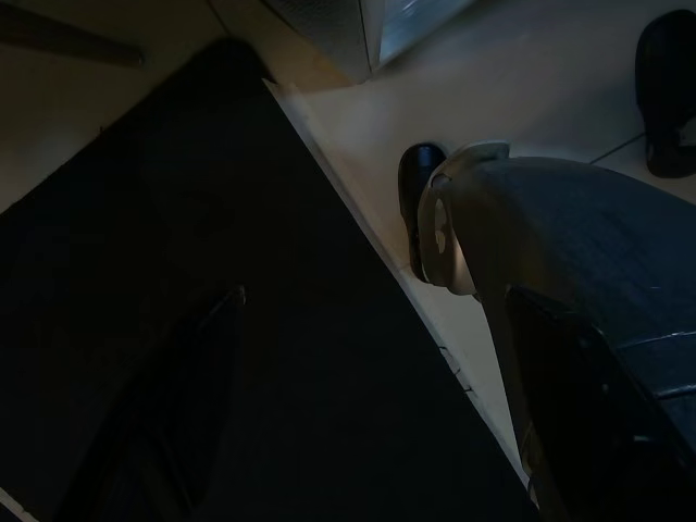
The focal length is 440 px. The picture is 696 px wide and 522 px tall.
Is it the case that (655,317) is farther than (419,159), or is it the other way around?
(419,159)

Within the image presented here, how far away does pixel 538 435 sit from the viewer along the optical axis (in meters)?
0.091

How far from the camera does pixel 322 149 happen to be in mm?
586

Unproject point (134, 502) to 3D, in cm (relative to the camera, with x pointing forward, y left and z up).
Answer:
(6.2, 3.1, -3.5)

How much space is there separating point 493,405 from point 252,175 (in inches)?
18.99

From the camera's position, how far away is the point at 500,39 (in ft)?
1.696

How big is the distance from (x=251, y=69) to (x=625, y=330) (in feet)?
1.829

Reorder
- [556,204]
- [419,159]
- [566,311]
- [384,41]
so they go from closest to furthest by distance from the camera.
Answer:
[566,311], [556,204], [384,41], [419,159]

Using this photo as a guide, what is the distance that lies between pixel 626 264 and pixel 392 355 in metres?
0.538

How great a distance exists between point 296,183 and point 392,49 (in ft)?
0.697

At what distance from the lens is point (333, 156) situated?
590mm

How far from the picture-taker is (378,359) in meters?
0.638

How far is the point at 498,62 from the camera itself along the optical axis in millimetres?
530

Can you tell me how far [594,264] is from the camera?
0.119m

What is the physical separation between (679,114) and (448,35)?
28.6 cm

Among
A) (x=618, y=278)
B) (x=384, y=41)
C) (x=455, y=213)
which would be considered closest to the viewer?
(x=618, y=278)

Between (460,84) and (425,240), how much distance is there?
295 millimetres

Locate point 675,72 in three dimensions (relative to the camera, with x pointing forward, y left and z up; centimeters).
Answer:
(50.9, -38.8, 22.4)

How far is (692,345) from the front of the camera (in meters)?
0.096

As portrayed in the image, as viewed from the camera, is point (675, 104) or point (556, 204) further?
point (675, 104)

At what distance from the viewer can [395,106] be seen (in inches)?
22.03

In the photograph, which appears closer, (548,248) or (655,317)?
(655,317)

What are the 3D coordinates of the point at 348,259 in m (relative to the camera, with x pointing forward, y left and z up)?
(0.608, -0.001, 0.003)
